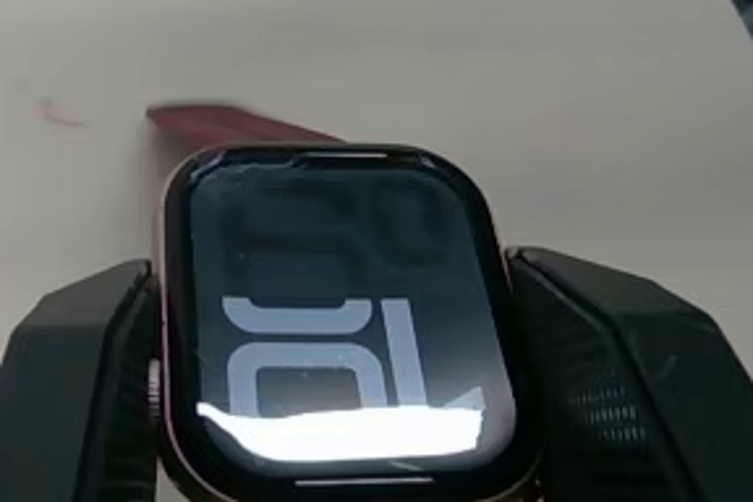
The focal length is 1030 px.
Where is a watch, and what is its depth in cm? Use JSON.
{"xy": [346, 411], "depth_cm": 8.7}
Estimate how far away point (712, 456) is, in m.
0.065
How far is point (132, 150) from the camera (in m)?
0.198
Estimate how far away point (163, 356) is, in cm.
9.2
